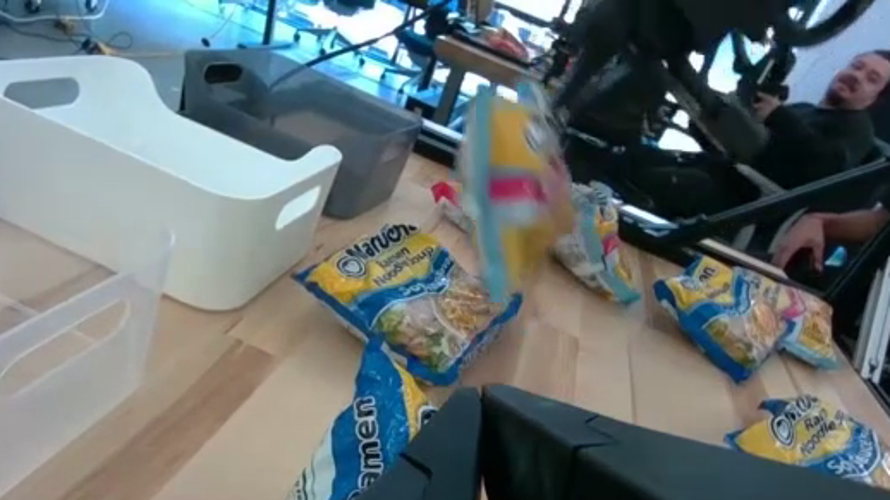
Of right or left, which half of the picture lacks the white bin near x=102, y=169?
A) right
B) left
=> A) right
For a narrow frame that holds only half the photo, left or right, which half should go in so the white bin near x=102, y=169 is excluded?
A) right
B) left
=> A) right
